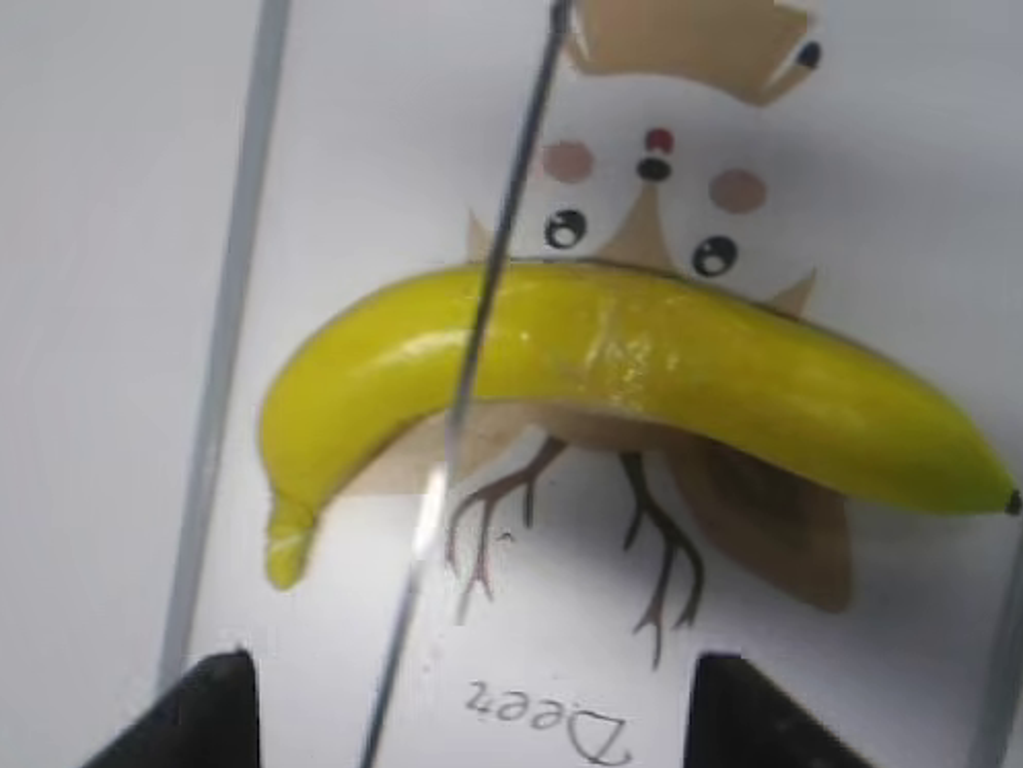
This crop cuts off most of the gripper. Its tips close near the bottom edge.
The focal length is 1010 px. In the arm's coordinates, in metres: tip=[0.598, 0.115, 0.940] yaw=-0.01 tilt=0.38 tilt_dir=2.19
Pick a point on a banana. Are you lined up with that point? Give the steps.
Banana: pixel (610, 381)
Spot straight below the gripper: (594, 554)
Gap right in the picture ≈ 0.007 m
Gap up in the picture ≈ 0.046 m
Picture right, in the arm's axes = (cos(yaw), sin(yaw)) = (cos(-0.01), sin(-0.01)) = (1.000, -0.010)
Picture up, in the arm's axes = (-sin(yaw), cos(yaw)) = (0.010, 1.000)
Move = gap right × picture right + gap up × picture up = 0.007 × (1.000, -0.010) + 0.046 × (0.010, 1.000) = (0.007, 0.046) m
New position = tip + move = (0.598, 0.115) + (0.007, 0.046) = (0.605, 0.161) m
Length of the move = √(0.007² + 0.046²) = 0.047 m
Lined up (within 0.02 m)? 0.047 ≥ 0.02, so no
